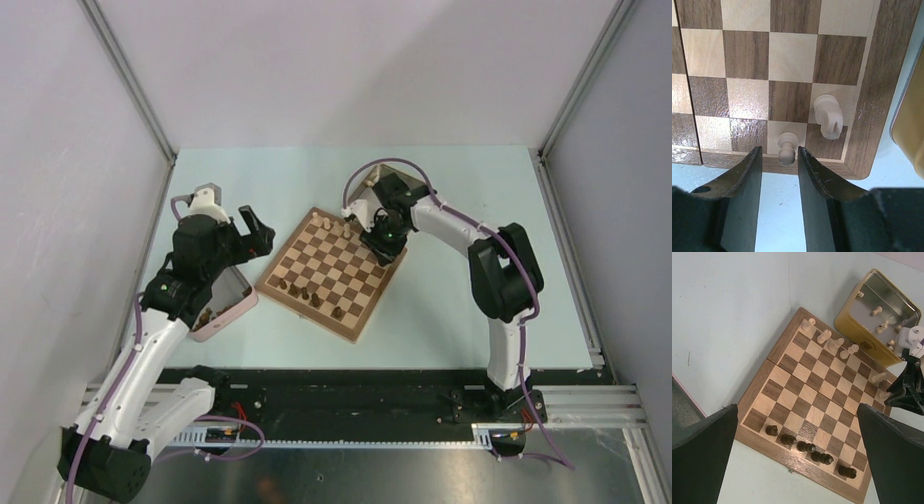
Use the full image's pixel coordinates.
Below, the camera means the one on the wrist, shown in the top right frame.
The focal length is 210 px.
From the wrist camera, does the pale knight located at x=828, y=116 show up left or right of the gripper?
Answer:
right
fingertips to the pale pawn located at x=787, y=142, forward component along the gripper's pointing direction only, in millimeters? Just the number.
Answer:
6
